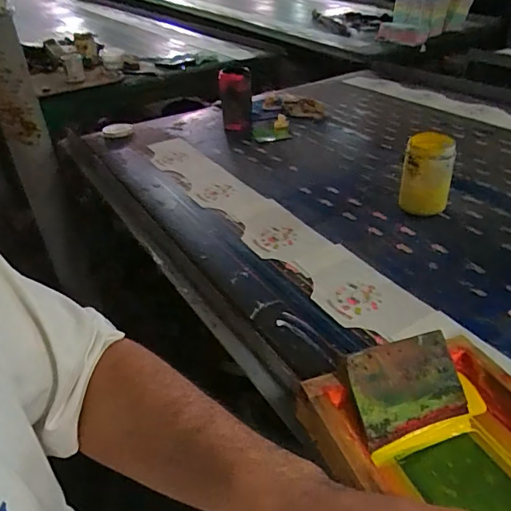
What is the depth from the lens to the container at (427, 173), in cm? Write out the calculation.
Edges: (434, 131), (419, 216)
Actual span across the view ~ 17.6 cm
Span in pixels = sqrt((434 - 419)**2 + (216 - 131)**2) = 86 px
Focal length ~ 470 px
Distance from the camera = focal length * actual span / span in pixels = 470 * 17.6 / 86 = 96.2 cm
